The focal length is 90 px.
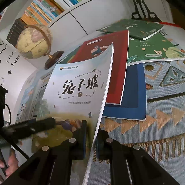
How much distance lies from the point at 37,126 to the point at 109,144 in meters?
0.101

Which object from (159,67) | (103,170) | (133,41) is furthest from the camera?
(133,41)

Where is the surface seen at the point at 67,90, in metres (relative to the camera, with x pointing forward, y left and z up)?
(0.174, 0.050, 0.004)

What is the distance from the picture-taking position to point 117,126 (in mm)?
116

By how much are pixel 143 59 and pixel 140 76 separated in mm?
42

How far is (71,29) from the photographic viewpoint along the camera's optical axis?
380 mm

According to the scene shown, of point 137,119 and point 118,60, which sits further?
point 118,60

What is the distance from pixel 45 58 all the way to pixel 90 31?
14.54 inches

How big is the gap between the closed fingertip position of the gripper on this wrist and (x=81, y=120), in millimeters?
16

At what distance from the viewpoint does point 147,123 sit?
0.318 ft

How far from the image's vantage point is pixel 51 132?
0.143 metres

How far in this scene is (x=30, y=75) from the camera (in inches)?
26.53

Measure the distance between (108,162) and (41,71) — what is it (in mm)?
568

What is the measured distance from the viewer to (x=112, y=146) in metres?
0.066

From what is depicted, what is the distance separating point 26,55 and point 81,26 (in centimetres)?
31.1

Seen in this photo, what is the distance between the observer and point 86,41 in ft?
0.939

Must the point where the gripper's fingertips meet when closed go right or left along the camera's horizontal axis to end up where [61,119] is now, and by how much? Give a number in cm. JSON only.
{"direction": "left", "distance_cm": 5.4}

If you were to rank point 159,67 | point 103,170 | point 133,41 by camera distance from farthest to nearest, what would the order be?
point 133,41
point 159,67
point 103,170

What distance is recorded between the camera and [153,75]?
0.124m

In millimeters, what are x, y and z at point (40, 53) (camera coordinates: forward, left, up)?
(330, 238, 192)

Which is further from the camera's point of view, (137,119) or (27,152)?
(27,152)

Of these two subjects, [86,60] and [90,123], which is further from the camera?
[86,60]

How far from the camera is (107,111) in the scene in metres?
0.128

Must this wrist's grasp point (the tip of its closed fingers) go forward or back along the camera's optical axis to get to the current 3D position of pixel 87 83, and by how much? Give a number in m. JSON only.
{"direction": "forward", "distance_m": 0.033}

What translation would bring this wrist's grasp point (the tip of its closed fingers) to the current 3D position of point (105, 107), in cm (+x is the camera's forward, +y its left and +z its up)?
(0.8, -2.3, 2.5)

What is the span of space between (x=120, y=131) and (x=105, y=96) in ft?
0.177

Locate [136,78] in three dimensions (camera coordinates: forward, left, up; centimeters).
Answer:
(12.9, -7.2, 2.4)
